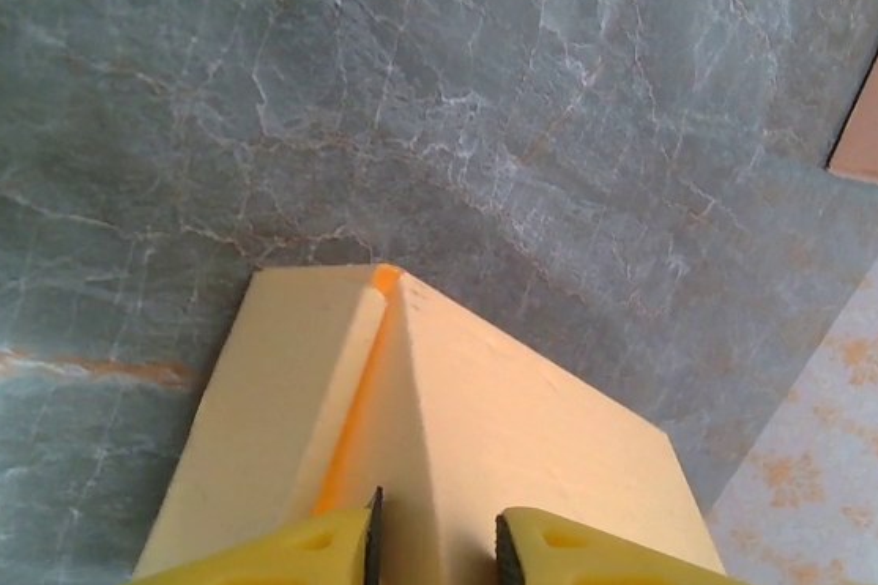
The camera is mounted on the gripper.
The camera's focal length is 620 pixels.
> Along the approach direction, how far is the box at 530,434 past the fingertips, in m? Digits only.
0.034
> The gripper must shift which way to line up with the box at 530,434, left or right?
right
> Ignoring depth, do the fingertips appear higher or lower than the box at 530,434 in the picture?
lower
